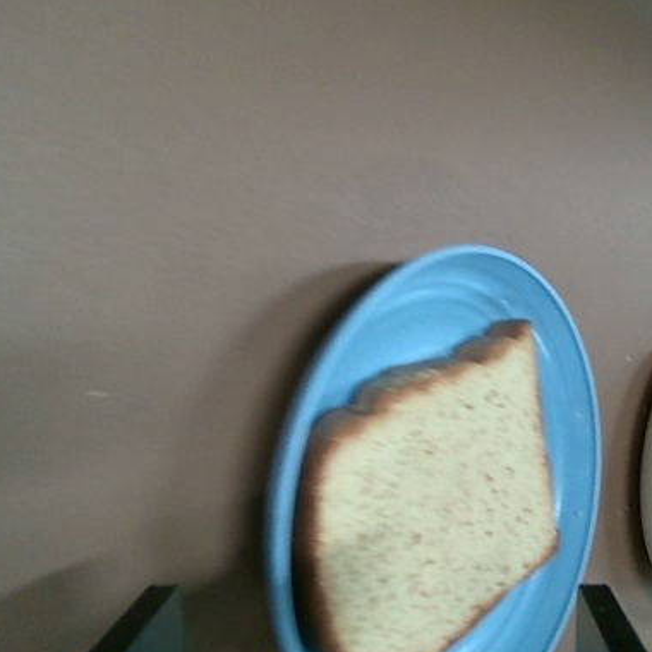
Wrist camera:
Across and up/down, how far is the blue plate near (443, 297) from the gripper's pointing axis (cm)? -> The gripper should go 1.8 cm right and 7.3 cm up.
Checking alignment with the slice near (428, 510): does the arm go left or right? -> I'd say right.
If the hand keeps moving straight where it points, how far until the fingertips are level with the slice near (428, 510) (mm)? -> Still 85 mm.
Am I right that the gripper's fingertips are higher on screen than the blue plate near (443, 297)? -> No.
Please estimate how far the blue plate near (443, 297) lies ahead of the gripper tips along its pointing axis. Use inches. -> Still 4.8 in.
